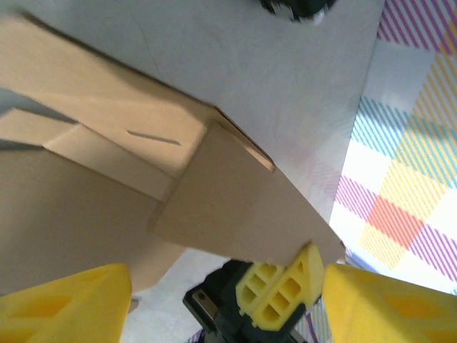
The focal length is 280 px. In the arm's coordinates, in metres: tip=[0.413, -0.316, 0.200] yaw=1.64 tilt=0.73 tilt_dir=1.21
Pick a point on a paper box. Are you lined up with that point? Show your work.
Paper box: pixel (133, 176)
Going straight down, the gripper lands at: (185, 230)
Offset right in the image ≈ 0.027 m (measured parallel to the ground, though from here the point appears left of the landing spot)
Offset up in the image ≈ -0.092 m (measured parallel to the ground, though from here the point appears above the landing spot)
Image right, in the arm's axes = (cos(yaw), sin(yaw)) = (cos(1.64), sin(1.64)) = (-0.069, 0.998)
Image up, in the arm's axes = (-sin(yaw), cos(yaw)) = (-0.998, -0.069)
Move = offset right × image right + offset up × image up = 0.027 × (-0.069, 0.998) + (-0.092) × (-0.998, -0.069) = (0.090, 0.033) m
Goal = tip + move = (0.413, -0.316) + (0.090, 0.033) = (0.503, -0.283) m
Distance to move = √(0.090² + 0.033²) = 0.096 m
Lined up (within 0.02 m)? 0.096 ≥ 0.02, so no
